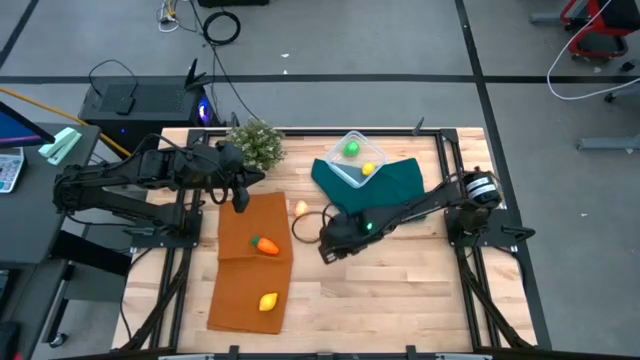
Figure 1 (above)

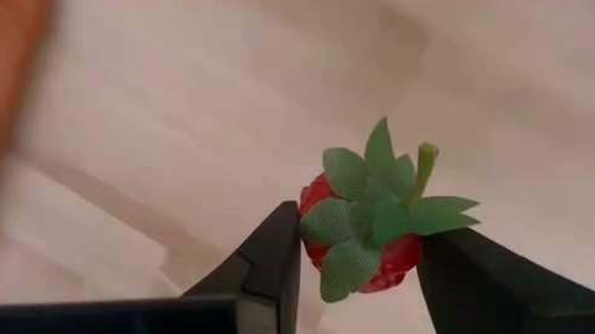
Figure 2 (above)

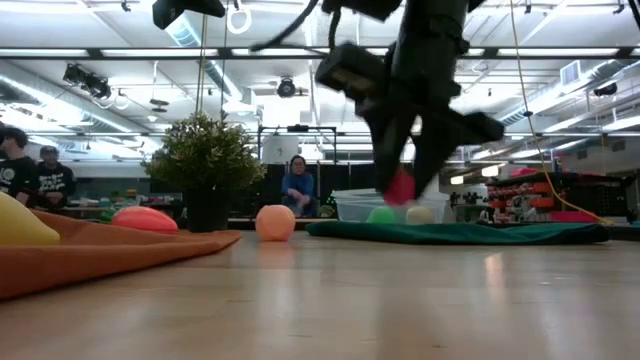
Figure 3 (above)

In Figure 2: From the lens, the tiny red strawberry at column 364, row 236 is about 3.4 in away.
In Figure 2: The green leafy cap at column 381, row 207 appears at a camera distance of 3.4 in.
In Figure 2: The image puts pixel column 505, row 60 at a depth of 5.2 in.
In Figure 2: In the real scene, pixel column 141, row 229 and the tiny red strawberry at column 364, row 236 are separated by 5.6 in, point to point.
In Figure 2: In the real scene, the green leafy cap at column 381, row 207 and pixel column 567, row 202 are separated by 3.8 in, point to point.
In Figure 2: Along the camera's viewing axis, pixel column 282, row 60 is 6.1 in out.
